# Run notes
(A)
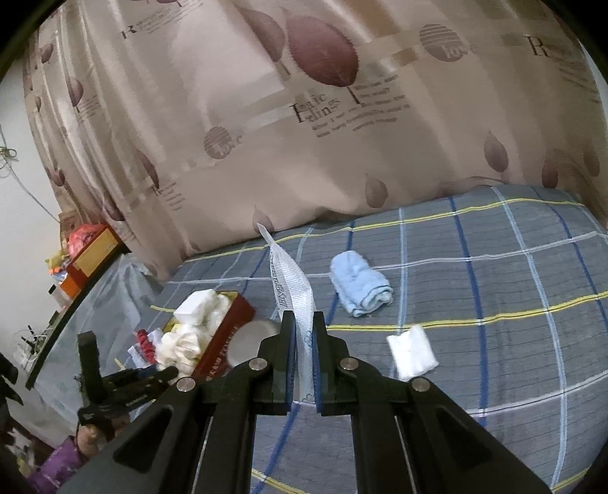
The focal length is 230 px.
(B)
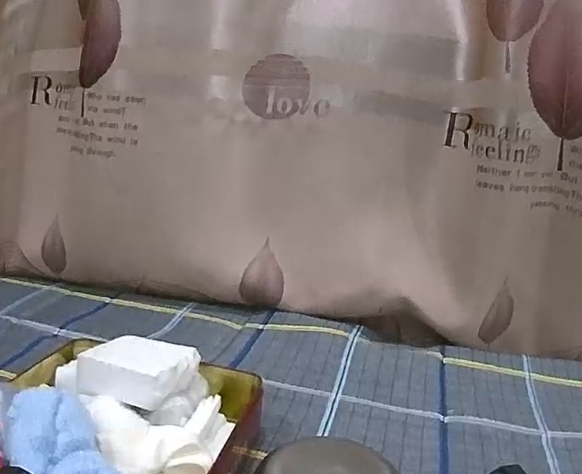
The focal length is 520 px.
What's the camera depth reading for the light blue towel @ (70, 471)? approx. 0.243 m
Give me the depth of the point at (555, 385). approx. 0.513 m
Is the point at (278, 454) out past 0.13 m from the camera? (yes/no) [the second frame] yes
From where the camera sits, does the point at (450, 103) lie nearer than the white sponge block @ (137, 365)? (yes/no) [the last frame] no
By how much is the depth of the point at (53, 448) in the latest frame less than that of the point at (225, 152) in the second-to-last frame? 0.220 m
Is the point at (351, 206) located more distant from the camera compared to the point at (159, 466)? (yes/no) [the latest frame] yes
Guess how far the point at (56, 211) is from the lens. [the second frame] approx. 0.655 m
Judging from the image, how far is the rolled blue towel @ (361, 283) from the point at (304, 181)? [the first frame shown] approx. 0.260 m
